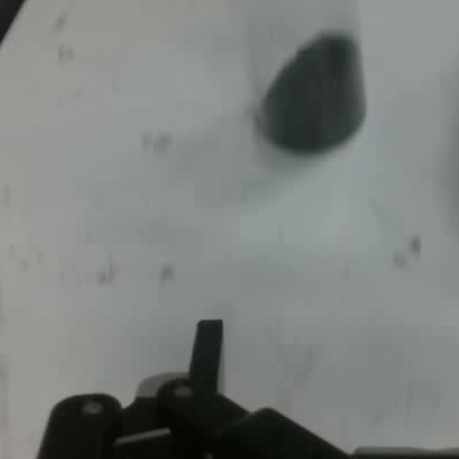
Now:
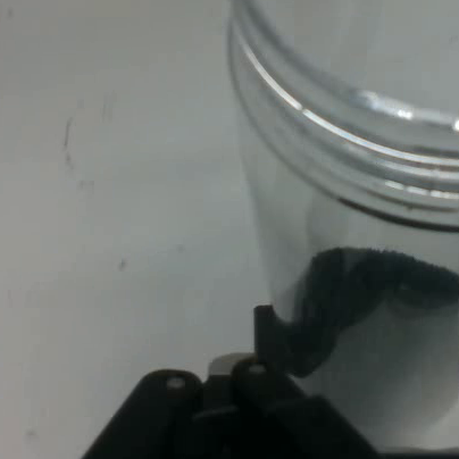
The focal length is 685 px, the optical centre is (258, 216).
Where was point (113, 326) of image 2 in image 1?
[175, 41]
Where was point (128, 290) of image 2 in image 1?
[191, 22]
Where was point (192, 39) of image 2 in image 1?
out of view
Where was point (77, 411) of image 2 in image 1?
[142, 82]
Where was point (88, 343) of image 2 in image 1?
[157, 48]
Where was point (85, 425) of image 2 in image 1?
[146, 89]
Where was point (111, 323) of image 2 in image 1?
[175, 39]
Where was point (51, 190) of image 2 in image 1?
out of view
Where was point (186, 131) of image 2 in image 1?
out of view
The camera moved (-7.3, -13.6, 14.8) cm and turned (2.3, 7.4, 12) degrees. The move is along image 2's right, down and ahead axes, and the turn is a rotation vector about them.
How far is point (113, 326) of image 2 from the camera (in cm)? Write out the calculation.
Same point in image 1: (175, 41)
Lens distortion: small
Corrected for the turn = (175, 41) rotated by (-2.3, -7.4, -12) degrees = (52, 96)
Shift in y = 96 − 326 = -230 px
Pixels from centre = 96 − 216 = -120 px
Depth = (focal length × move down − pixels from centre × move ahead) ÷ shift = (685 × (-13.6) − (-120) × 14.8) ÷ (-230) = (-9316 − (-1776)) ÷ (-230) = -7540 ÷ (-230) = 32.8 cm
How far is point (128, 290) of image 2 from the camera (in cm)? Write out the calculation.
Same point in image 1: (191, 22)
Lens distortion: small
Corrected for the turn = (191, 22) rotated by (-2.3, -7.4, -12) degrees = (65, 74)
Shift in y = 74 − 290 = -216 px
Pixels from centre = 74 − 216 = -142 px
Depth = (focal length × move down − pixels from centre × move ahead) ÷ shift = (685 × (-13.6) − (-142) × 14.8) ÷ (-216) = (-9316 − (-2101.6)) ÷ (-216) = -7214.4 ÷ (-216) = 33.4 cm
